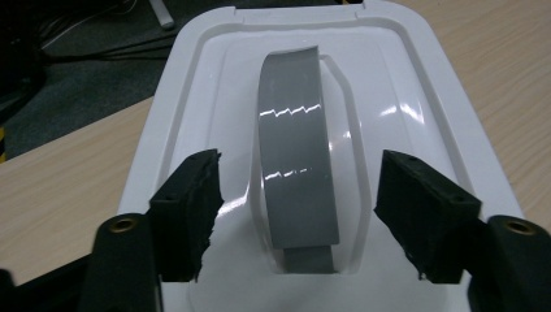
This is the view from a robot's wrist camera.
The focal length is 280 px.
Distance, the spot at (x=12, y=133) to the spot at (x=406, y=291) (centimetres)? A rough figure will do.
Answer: Around 157cm.
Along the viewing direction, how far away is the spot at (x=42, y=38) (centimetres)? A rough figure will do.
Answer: Around 154cm.
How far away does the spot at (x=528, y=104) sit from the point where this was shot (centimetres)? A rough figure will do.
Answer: Around 31cm.
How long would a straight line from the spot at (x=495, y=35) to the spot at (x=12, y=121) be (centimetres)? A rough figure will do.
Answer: Around 168cm.
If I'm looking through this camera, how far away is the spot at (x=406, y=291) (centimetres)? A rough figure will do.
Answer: Around 21cm.
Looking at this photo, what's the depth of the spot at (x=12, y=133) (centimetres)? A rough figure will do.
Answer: Around 119cm.
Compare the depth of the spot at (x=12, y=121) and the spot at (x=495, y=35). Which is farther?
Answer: The spot at (x=12, y=121).
